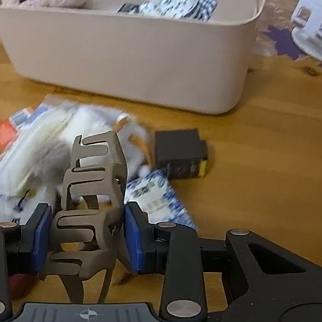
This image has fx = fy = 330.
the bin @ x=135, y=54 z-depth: 27.6 cm
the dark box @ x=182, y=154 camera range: 26.8 cm
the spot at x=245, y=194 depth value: 27.9 cm
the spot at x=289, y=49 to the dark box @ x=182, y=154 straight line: 24.6 cm
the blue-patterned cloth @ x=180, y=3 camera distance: 31.7 cm
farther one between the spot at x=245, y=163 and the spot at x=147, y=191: the spot at x=245, y=163
